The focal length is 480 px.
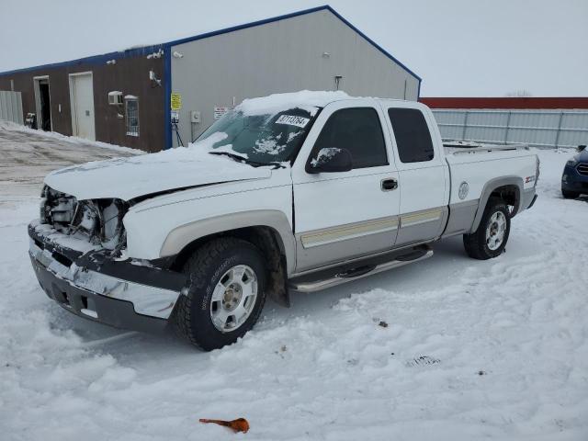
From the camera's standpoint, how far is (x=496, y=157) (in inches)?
229

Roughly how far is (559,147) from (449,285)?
2203cm

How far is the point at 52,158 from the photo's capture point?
1545 centimetres

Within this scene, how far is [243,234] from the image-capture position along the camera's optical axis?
386 centimetres

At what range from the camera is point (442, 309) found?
450 centimetres

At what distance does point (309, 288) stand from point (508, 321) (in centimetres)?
184

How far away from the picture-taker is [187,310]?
3.32 meters

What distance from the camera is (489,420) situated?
9.34 feet

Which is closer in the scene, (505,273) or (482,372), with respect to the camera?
(482,372)

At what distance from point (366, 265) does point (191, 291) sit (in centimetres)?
185

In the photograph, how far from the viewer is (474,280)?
529cm

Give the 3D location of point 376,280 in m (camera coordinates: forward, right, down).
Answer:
(5.25, 0.90, 0.66)

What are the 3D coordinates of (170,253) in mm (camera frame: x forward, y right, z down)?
(3154, -812, 214)

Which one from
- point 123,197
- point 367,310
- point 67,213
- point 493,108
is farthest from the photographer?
point 493,108

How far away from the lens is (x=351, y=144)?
425cm

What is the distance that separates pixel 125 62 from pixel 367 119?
53.1 feet

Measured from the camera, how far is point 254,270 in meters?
3.67

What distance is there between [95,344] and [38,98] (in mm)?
27579

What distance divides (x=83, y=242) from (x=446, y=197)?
358 cm

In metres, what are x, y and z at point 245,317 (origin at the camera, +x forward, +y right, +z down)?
(3.73, -0.38, 0.75)

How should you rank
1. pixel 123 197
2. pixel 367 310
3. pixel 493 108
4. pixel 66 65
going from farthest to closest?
pixel 493 108 > pixel 66 65 > pixel 367 310 > pixel 123 197

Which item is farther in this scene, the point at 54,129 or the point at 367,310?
the point at 54,129

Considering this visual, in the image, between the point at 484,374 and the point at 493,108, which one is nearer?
the point at 484,374
